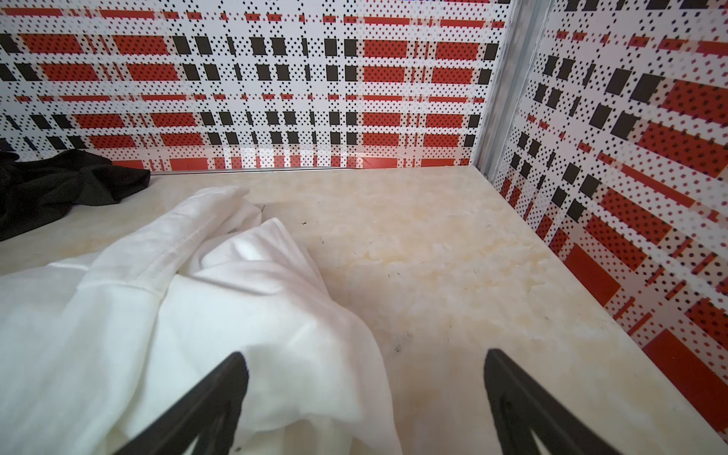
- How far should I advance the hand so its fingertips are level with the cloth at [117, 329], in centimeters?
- ~1.7 cm.
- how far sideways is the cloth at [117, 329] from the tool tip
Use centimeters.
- Left: 10.5 cm.
